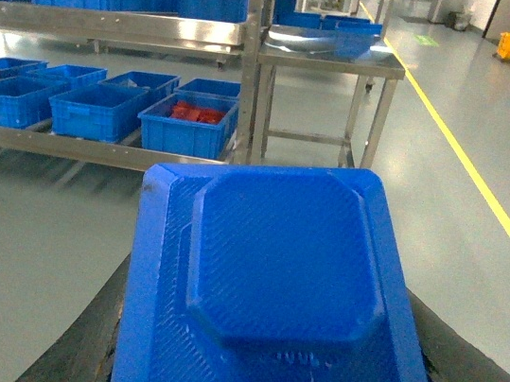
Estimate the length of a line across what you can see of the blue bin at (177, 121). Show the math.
Physical span ≈ 42.1 cm
Edge pixels: (139, 116), (234, 130)
Apparent span = √((234 − 139)² + (130 − 116)²) = 96 px
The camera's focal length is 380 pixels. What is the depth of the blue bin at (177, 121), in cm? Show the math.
Depth = focal length × physical span / apparent span = 380 × 42.1 / 96 = 166.6 cm
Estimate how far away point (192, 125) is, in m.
1.549
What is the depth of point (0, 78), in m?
2.138
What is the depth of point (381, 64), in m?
1.438
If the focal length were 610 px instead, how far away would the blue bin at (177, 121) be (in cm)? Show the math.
Depth = focal length × physical span / apparent span = 610 × 42.1 / 96 = 267.5 cm
